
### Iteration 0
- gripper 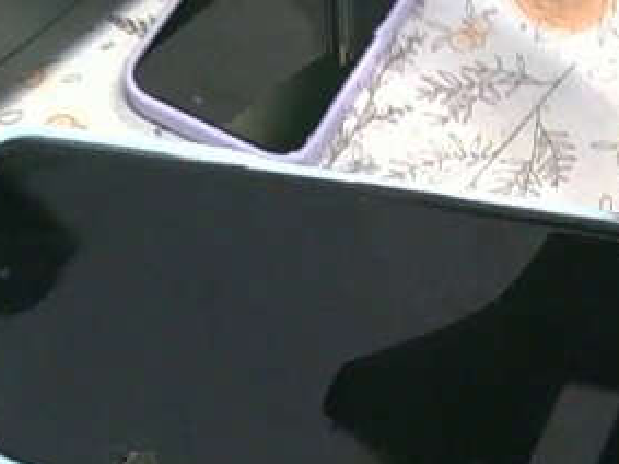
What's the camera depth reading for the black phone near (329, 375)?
Maybe 171 mm.


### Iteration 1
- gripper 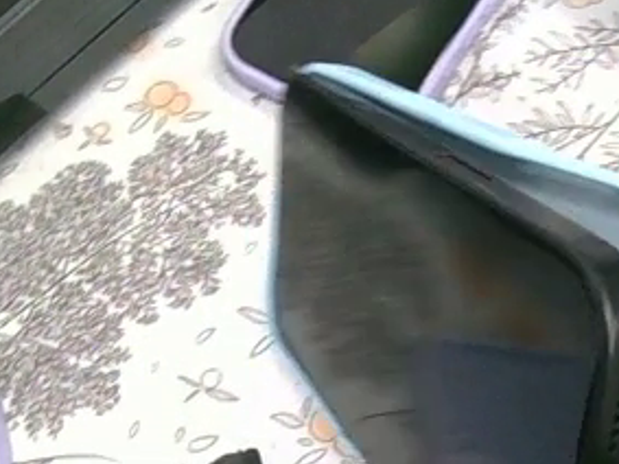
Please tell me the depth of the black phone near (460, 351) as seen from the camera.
I'd estimate 142 mm.

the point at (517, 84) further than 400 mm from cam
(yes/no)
no

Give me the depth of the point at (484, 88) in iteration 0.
353 mm.


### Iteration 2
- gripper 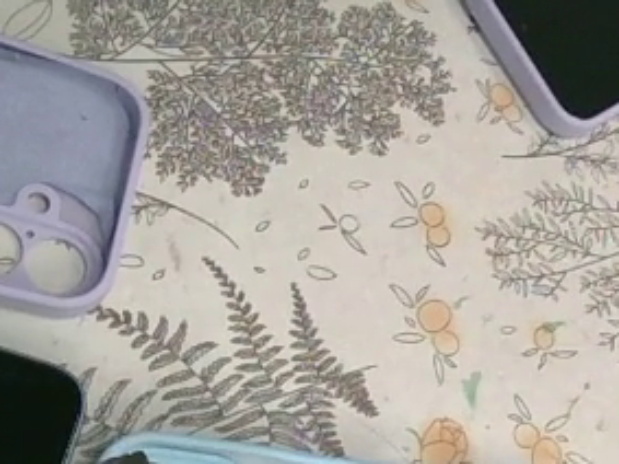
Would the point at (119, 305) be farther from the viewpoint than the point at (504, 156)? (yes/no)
no

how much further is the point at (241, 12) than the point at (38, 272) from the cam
Just about 54 mm.

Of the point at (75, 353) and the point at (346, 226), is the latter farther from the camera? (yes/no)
yes

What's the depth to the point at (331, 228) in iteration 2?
Roughly 313 mm from the viewpoint.


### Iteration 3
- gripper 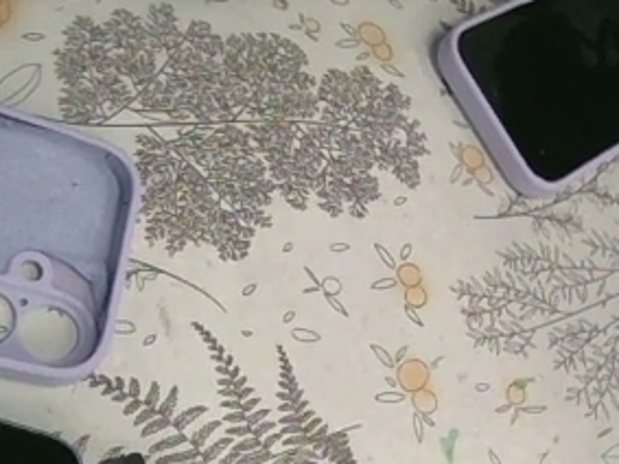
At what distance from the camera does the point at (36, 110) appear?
304 mm or so.

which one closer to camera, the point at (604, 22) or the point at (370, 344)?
The point at (370, 344), it seems.


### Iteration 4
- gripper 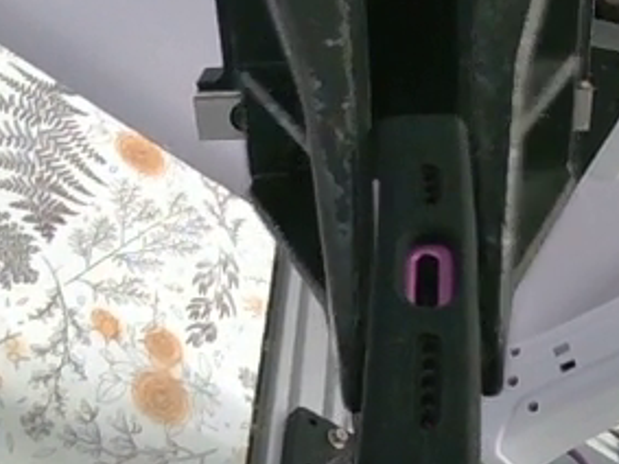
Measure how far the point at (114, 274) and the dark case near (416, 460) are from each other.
I get 554 mm.

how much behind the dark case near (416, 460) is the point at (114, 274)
Roughly 538 mm farther from the camera.

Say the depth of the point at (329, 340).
721 mm.

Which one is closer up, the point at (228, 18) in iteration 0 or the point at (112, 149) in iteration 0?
Closer: the point at (112, 149) in iteration 0

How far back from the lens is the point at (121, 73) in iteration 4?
745 mm.

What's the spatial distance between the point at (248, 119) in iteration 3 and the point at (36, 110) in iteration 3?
roughly 68 mm

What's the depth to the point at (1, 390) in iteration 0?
It's roughly 206 mm from the lens.

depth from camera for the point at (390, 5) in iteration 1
Estimated at 330 mm.

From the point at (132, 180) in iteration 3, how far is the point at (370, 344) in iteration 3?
Best guess: 94 mm.

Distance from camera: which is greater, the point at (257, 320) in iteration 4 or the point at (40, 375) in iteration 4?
The point at (257, 320) in iteration 4.

